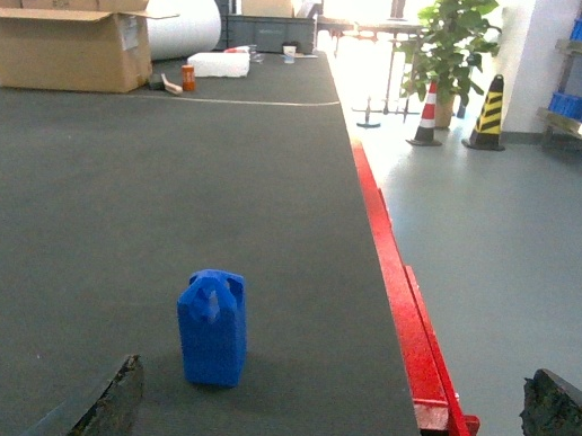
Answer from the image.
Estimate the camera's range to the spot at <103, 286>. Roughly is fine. Depth: 48 centimeters.
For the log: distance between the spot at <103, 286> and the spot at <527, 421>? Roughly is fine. My estimate is 46 centimeters.
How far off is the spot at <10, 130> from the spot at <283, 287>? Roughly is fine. The distance is about 90 centimeters.
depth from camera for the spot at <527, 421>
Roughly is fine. 10 centimeters or so.
